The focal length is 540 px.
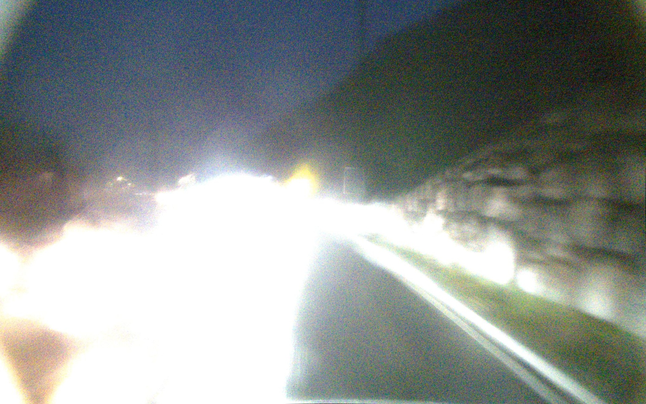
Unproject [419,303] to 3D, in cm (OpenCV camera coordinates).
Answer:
(142, 155, 844)

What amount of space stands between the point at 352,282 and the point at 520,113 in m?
14.1

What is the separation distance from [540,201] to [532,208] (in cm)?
33

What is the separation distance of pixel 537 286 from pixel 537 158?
1.82 m

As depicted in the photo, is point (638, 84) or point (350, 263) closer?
point (638, 84)

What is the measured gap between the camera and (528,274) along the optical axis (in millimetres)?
7990

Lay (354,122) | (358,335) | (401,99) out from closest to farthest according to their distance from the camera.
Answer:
1. (358,335)
2. (401,99)
3. (354,122)

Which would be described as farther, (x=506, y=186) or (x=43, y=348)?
(x=506, y=186)

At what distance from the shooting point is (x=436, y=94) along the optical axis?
124 ft

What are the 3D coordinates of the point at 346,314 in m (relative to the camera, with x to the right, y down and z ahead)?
(0.25, 1.52, 7.48)

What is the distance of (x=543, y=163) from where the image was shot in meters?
7.87

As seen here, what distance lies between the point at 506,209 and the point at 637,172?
3607 millimetres

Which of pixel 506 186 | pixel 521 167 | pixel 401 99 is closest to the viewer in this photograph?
pixel 521 167

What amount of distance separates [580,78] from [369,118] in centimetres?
4222

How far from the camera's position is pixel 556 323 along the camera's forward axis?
20.2 feet

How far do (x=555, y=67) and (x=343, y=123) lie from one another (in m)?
49.5

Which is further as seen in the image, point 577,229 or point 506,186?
point 506,186

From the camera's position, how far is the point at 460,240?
11882mm

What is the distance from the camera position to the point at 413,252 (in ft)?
47.7

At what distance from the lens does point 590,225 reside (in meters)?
6.33

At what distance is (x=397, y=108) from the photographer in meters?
37.3

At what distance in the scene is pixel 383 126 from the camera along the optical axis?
3720 cm

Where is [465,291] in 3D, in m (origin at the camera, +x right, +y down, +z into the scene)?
(2.14, 1.38, 8.51)
